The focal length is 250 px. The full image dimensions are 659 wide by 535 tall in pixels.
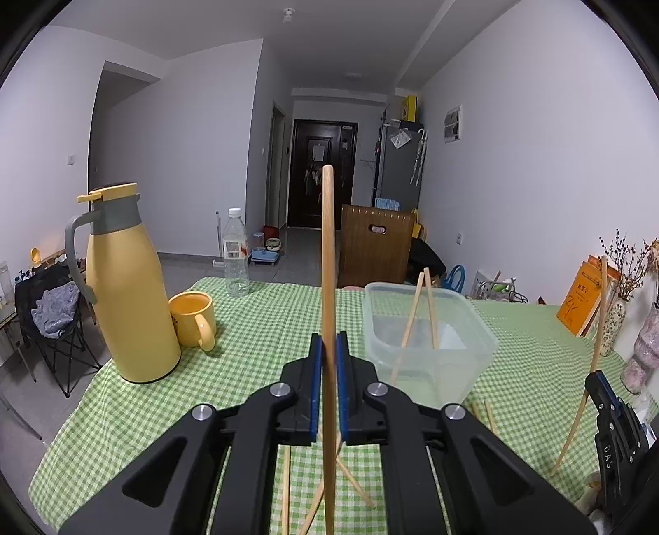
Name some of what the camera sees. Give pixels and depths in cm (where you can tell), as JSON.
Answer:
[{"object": "clear plastic container", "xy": [428, 350]}, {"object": "yellow mug", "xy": [192, 317], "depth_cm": 41.3}, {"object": "green checked tablecloth", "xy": [255, 329], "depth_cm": 52.3}, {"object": "clear water bottle", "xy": [236, 253]}, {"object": "yellow thermos jug", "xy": [124, 288], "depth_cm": 27.1}]

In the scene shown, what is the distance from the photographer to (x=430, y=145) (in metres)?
2.53

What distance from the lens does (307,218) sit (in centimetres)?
485.0

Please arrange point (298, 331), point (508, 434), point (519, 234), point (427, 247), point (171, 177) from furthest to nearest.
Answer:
point (171, 177)
point (427, 247)
point (519, 234)
point (298, 331)
point (508, 434)

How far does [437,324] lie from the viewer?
34.4 cm

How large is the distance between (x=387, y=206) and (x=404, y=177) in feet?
1.89

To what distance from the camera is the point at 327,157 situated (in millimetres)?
4398

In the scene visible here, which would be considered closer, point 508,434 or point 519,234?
point 508,434

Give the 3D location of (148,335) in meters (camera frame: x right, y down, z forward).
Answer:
(-0.279, 0.089, 0.318)

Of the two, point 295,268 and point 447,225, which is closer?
point 447,225

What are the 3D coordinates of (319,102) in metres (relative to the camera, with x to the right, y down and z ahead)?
(-0.138, -3.314, 3.943)

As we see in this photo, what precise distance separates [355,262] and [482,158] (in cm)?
128.2

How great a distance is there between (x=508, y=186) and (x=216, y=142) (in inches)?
107.54

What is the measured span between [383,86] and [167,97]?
3203mm

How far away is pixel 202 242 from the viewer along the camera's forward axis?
108.08 inches

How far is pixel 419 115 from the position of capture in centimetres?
281.2

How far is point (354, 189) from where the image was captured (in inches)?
181.70

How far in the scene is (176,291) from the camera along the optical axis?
2.09m
